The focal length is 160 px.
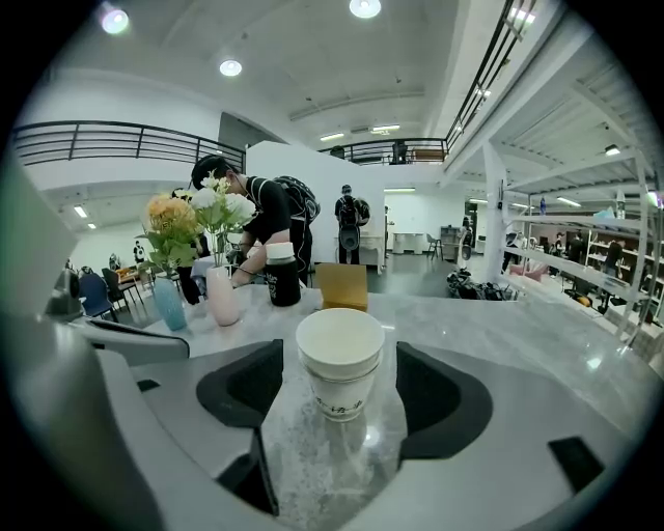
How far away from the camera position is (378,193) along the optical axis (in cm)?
307.5

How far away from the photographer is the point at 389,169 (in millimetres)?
4003

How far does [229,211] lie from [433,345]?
45.8cm

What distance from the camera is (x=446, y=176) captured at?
3467mm

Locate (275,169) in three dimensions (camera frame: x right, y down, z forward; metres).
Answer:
(-1.510, -2.462, 3.379)

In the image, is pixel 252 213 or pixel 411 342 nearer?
pixel 411 342

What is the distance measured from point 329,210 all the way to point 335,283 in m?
3.197

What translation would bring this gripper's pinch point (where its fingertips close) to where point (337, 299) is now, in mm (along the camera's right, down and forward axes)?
(11, 24, 279)

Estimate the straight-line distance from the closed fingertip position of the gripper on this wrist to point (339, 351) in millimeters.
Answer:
15

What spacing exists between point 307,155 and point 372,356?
159.84 inches

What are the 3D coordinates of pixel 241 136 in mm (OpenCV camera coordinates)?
(-2970, -4137, 3586)

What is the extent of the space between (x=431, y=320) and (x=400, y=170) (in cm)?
496.7

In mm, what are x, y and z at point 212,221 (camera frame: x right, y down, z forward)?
(-258, -98, 269)

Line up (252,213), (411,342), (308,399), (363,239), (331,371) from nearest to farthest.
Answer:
(331,371) < (308,399) < (411,342) < (252,213) < (363,239)

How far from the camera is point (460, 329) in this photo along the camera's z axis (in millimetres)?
254

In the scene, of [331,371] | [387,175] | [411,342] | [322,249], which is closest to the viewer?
[331,371]

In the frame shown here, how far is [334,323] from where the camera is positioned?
120mm

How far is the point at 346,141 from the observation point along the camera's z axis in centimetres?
561.1

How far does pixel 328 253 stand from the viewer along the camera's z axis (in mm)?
3504

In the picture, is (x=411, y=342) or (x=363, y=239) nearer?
(x=411, y=342)

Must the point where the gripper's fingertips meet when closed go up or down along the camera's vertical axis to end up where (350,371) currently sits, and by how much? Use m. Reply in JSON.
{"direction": "down", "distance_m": 0.027}

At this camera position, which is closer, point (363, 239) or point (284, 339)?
point (284, 339)

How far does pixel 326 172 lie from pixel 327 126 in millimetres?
4109

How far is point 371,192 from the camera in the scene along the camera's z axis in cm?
307.7

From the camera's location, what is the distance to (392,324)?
11.81 inches

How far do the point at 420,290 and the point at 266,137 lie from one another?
667.5 cm

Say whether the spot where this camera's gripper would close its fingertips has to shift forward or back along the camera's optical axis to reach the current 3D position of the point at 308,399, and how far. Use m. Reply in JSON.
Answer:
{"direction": "forward", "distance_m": 0.046}
